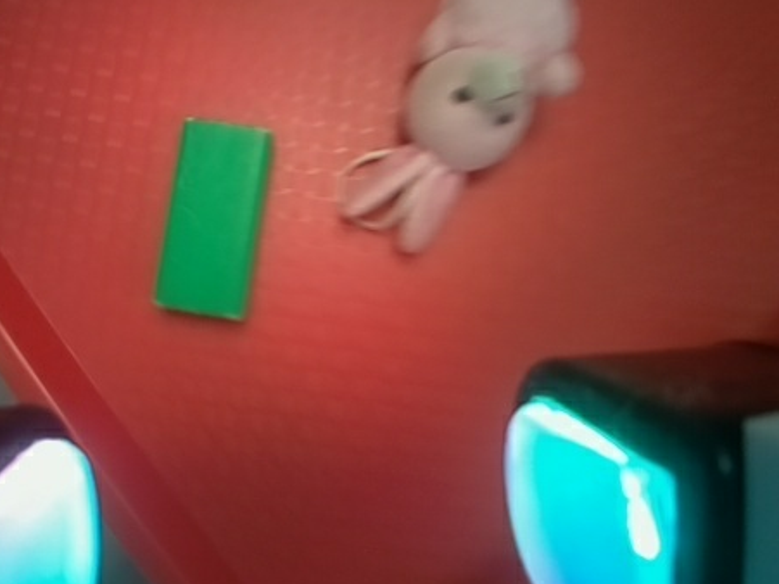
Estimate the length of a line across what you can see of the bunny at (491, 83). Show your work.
True span ~ 3.9 cm
Endpoints: (420, 43), (533, 108)
Apparent span = sqrt((533 - 420)**2 + (108 - 43)**2) = 130 px
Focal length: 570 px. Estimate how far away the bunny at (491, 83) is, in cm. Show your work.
Distance = focal length * true span / apparent span = 570 * 3.9 / 130 = 17.1 cm
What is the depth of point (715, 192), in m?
0.194
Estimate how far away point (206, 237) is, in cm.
18.0
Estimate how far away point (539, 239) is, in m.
0.193
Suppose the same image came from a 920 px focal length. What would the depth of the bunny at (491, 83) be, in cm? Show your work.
Distance = focal length * true span / apparent span = 920 * 3.9 / 130 = 27.6 cm
